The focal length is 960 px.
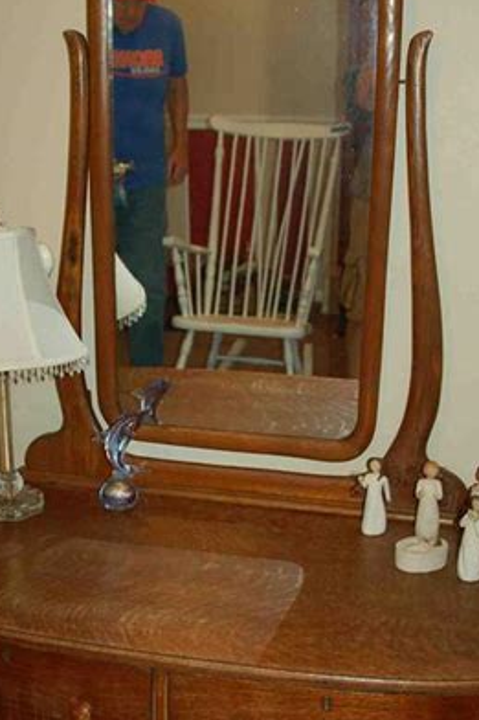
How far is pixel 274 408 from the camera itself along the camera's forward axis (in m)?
1.85

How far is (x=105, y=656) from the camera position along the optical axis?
141 centimetres

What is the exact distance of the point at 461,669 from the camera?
4.45 ft

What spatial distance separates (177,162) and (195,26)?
24 cm

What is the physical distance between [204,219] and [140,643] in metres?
0.80

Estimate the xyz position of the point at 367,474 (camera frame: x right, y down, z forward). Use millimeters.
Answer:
(233, 209, 1734)

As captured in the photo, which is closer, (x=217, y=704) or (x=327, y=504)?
(x=217, y=704)

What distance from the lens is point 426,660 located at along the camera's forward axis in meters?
1.38

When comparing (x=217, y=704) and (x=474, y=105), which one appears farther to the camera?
(x=474, y=105)

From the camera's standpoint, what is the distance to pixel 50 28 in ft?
6.10

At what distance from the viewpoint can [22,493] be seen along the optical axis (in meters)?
1.83

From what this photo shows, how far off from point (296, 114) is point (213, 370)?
0.50 m

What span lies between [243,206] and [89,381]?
492 mm

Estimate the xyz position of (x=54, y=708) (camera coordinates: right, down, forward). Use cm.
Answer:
(-30, 57, 153)

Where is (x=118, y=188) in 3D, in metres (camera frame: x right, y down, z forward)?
(-0.23, -0.33, 1.84)

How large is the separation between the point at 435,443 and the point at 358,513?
0.72 feet

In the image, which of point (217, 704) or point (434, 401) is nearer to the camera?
point (217, 704)

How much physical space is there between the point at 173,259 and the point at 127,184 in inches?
6.6

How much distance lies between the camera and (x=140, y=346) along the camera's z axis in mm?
1886

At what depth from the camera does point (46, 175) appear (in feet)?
6.31

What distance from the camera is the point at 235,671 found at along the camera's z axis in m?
1.37
